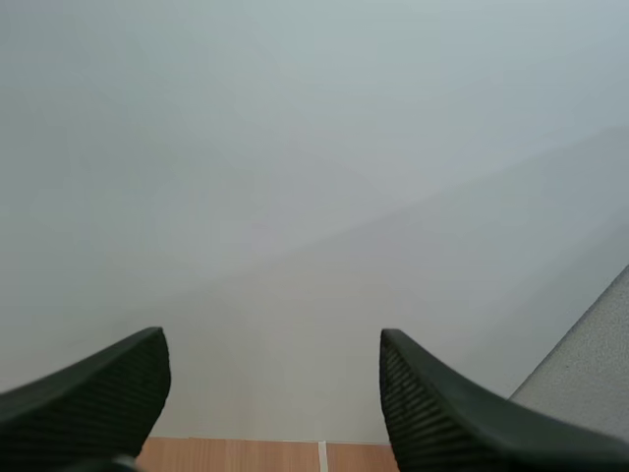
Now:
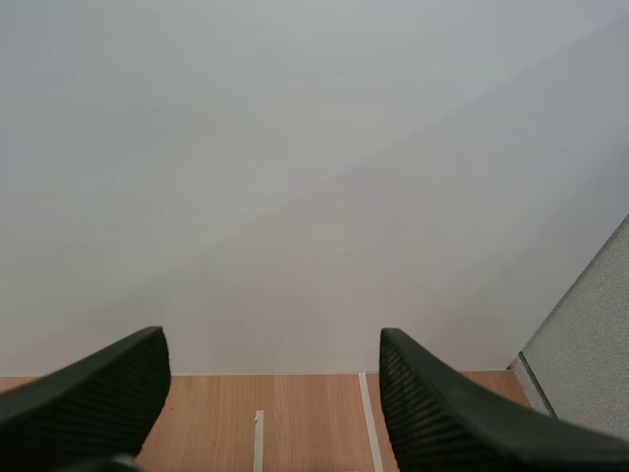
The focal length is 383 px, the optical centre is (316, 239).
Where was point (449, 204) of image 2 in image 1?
[437, 274]
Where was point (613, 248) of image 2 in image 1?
[579, 332]
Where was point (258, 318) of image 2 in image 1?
[223, 372]
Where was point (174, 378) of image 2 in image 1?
hidden
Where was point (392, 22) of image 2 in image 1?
[412, 96]
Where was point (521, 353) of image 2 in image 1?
hidden
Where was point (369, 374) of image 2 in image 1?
[329, 443]
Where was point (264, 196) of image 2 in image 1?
[256, 244]
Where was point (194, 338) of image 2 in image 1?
hidden
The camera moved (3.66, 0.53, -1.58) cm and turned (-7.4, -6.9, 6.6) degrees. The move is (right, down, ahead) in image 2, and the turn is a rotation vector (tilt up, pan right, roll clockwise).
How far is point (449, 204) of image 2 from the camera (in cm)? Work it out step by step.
In image 1: (437, 274)
Lens distortion: small
Corrected for the turn = (437, 274) rotated by (7.4, 6.9, -6.6) degrees = (490, 207)
Shift in x = 490 - 449 = 41 px
Pixels from centre = 490 - 316 = 174 px
Depth = (focal length * move right - pixels from centre * move ahead) / shift = (383 * 3.66 - 174 * (-1.58)) / 41 = (1401.78 - (-274.92)) / 41 = 1676.7 / 41 = 40.9 cm
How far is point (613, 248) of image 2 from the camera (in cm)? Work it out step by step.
In image 1: (579, 332)
Lens distortion: small
Corrected for the turn = (579, 332) rotated by (7.4, 6.9, -6.6) degrees = (654, 252)
Shift in x = 654 - 613 = 41 px
Pixels from centre = 654 - 316 = 338 px
Depth = (focal length * move right - pixels from centre * move ahead) / shift = (383 * 3.66 - 338 * (-1.58)) / 41 = (1401.78 - (-534.04)) / 41 = 1935.82 / 41 = 47.2 cm
